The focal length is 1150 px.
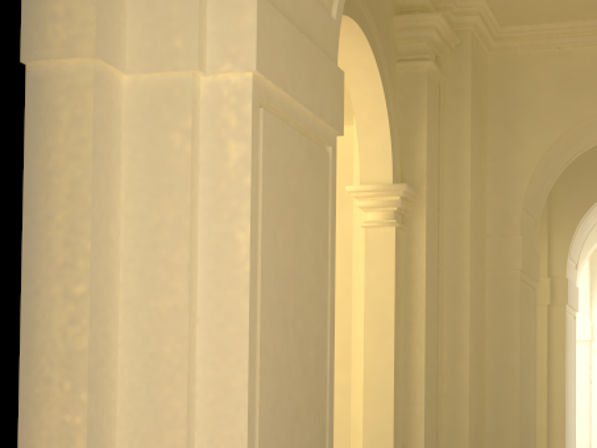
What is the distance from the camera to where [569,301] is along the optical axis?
18579 mm

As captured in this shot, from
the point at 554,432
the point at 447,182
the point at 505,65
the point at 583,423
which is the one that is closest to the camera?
the point at 447,182

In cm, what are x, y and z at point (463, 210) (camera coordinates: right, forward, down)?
(193, 1359, -17)

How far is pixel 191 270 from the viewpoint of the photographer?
6251mm

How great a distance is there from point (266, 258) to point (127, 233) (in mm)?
751

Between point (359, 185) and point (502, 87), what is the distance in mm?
2687

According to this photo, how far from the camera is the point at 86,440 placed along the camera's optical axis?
19.5 ft

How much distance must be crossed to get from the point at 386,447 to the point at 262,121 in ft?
21.7

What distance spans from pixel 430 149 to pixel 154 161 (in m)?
7.20

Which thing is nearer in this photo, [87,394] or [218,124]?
[87,394]

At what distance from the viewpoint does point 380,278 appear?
1263 cm

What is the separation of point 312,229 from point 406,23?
6.54 metres

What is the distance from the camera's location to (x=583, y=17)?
46.4 feet

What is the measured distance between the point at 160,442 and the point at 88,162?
149cm

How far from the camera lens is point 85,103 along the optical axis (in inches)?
246

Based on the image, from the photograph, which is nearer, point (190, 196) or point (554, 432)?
point (190, 196)

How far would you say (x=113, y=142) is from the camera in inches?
252

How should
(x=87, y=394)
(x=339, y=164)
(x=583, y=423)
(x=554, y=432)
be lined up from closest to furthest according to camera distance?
(x=87, y=394) → (x=554, y=432) → (x=339, y=164) → (x=583, y=423)

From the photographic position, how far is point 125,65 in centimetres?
650

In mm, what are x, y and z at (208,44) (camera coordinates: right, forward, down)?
(-465, 6461, -947)

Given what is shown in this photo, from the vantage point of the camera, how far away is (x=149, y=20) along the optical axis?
21.3ft

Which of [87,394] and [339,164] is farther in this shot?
[339,164]

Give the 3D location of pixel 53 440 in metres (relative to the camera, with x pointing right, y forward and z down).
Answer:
(-1.25, 6.01, 1.11)
